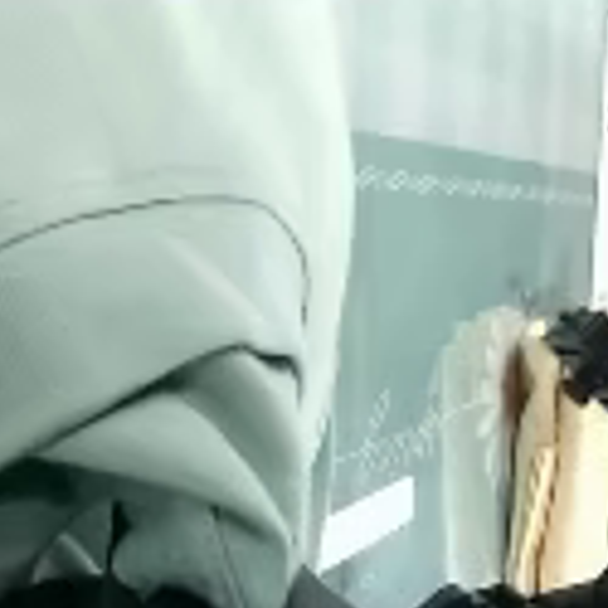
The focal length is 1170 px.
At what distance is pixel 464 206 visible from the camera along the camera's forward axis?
0.589m

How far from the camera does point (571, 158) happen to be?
768 mm

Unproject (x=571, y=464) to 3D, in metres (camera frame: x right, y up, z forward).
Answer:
(0.155, -0.093, 0.677)

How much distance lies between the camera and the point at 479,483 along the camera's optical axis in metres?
0.637

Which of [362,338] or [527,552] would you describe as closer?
[362,338]

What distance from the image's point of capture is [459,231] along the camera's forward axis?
586 millimetres

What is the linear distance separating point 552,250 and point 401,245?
0.246 meters

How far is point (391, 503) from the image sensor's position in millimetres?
526

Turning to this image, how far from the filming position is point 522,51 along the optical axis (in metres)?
0.656

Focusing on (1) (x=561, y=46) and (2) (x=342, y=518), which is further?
(1) (x=561, y=46)

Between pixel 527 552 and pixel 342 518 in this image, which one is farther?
pixel 527 552

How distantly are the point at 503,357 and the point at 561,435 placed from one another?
61 millimetres

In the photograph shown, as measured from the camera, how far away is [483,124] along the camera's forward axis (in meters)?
0.606

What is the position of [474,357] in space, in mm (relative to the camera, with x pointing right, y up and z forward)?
(89, -28, 617)

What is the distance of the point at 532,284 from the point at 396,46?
24.7 cm

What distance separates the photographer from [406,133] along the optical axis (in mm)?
517

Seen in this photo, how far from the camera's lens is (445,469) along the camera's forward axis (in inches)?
23.12

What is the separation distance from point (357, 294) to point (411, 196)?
0.067 metres

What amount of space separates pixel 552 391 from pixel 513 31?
0.663ft

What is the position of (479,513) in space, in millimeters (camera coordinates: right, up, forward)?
(96, -115, 640)

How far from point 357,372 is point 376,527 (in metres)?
0.077
